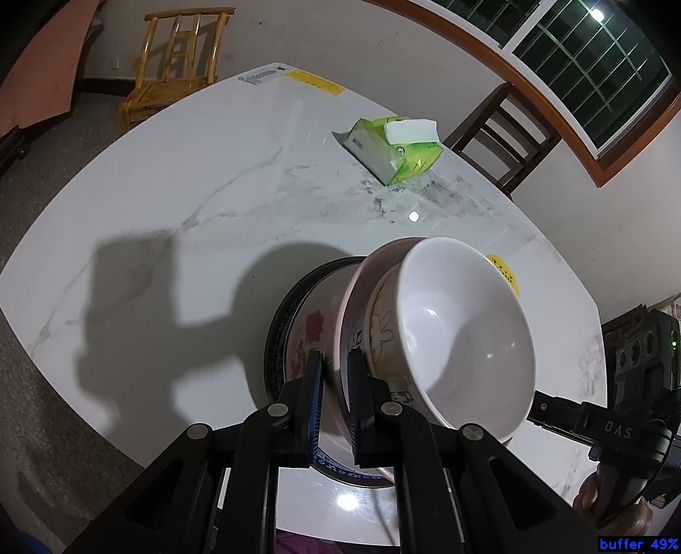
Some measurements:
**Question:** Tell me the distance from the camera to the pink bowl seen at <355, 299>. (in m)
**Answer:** about 0.130 metres

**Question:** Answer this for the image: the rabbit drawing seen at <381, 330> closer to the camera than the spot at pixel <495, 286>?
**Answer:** yes

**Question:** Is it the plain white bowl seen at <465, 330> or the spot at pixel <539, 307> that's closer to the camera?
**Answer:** the plain white bowl seen at <465, 330>

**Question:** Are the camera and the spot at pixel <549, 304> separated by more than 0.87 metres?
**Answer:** no

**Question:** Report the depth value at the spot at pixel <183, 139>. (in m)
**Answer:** about 0.268 metres

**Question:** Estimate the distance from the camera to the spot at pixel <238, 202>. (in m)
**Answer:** about 0.253 metres

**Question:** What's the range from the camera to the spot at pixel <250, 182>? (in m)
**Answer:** about 0.271 metres

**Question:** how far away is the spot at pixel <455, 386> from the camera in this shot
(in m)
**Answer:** about 0.155 metres

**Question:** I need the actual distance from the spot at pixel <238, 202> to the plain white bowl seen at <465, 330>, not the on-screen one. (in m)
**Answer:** about 0.239 metres

